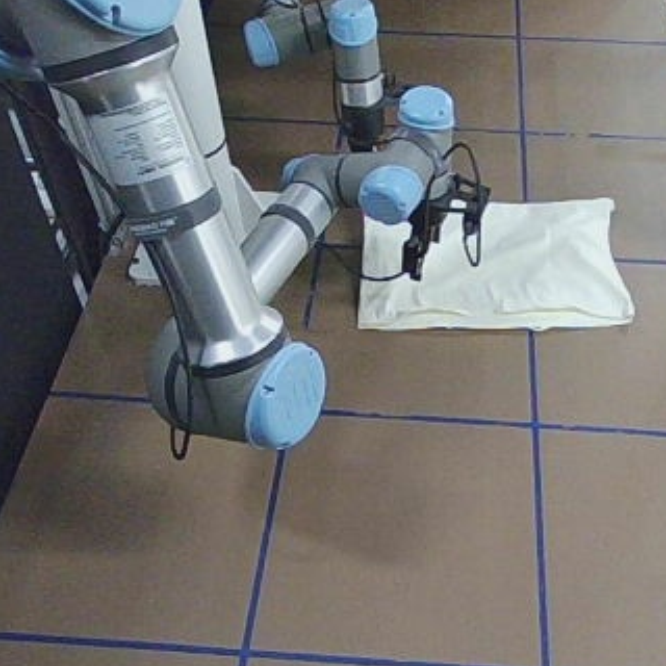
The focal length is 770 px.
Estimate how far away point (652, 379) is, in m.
1.29
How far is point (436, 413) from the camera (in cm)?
124.8
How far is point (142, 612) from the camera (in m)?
1.05
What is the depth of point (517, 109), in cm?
174.1
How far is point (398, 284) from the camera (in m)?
1.39
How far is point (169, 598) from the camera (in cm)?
106.3
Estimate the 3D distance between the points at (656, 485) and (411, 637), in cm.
44.7
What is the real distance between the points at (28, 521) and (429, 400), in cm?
63.7
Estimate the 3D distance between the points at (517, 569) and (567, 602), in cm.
8.2
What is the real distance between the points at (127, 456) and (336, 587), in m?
0.40
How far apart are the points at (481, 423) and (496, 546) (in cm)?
22.1
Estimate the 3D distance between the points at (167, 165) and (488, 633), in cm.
70.0
